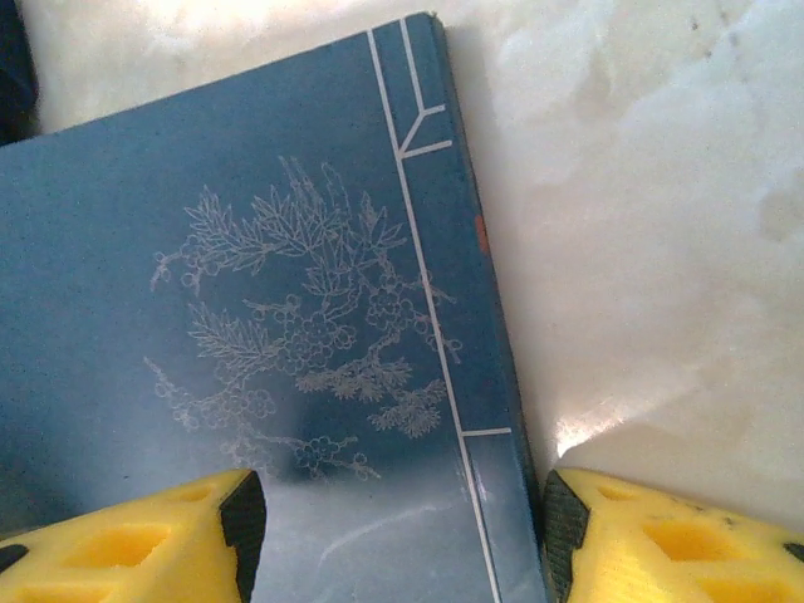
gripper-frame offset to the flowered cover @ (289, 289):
Left by 0.02 metres, up by 0.04 metres, forward by 0.01 metres.
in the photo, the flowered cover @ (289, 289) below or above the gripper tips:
Above.
